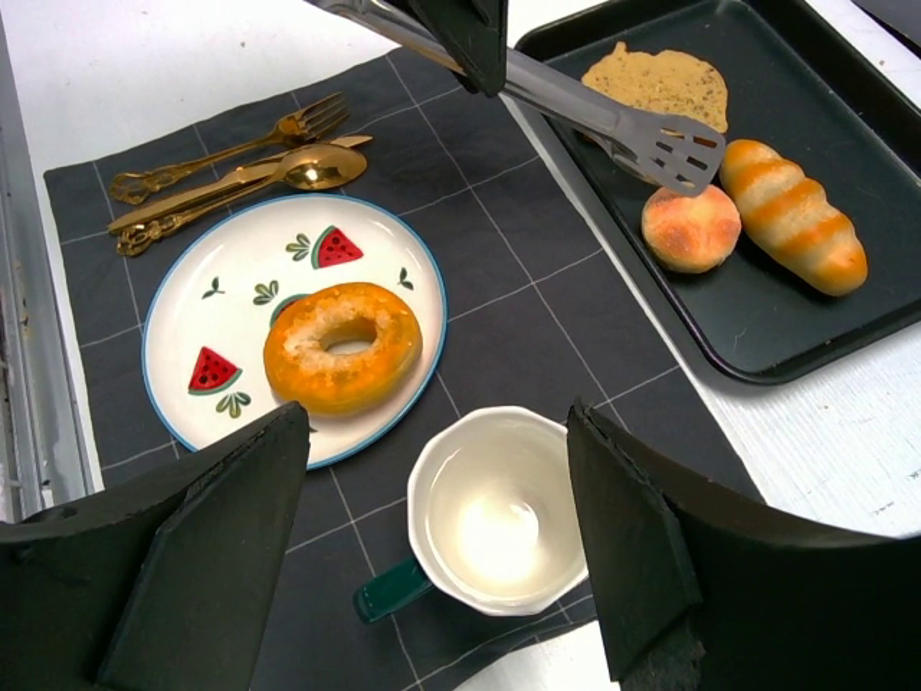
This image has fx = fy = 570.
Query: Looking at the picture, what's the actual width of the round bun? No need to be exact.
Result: Approximately 65 mm.
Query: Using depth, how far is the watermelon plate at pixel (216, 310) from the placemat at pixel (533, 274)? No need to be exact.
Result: roughly 225 mm
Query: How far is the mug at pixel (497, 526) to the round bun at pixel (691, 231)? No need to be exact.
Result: roughly 224 mm
